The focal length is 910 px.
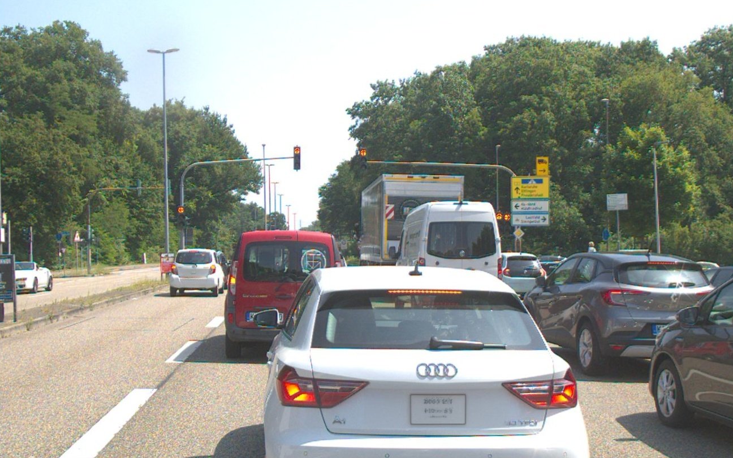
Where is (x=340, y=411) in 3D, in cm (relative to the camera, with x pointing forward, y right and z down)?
(446, -13, 85)

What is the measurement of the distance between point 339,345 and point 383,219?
24332mm

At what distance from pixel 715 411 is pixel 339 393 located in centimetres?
452

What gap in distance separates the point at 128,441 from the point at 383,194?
21973 millimetres

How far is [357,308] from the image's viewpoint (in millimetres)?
4659

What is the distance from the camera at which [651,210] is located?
158 feet

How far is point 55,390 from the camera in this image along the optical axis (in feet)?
31.7

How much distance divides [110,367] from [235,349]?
1.85 metres

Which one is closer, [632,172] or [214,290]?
[214,290]

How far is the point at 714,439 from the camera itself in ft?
25.5

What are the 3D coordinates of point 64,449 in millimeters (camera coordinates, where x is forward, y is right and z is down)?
(6906, -2328, 1620)

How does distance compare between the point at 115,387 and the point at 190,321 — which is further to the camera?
the point at 190,321

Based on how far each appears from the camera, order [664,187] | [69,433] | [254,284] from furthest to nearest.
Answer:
1. [664,187]
2. [254,284]
3. [69,433]

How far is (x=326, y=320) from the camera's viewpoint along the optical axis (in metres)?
4.62

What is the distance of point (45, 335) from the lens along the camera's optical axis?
15.9m

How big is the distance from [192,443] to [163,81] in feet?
120

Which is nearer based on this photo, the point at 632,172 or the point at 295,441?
the point at 295,441

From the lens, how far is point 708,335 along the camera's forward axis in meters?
7.74

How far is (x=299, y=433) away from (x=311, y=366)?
0.32m

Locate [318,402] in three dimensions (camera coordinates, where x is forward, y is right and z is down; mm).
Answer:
(4591, -247, 838)

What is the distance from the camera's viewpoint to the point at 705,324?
791 cm

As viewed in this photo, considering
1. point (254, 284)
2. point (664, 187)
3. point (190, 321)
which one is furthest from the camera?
point (664, 187)

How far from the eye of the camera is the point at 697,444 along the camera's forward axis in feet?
24.9
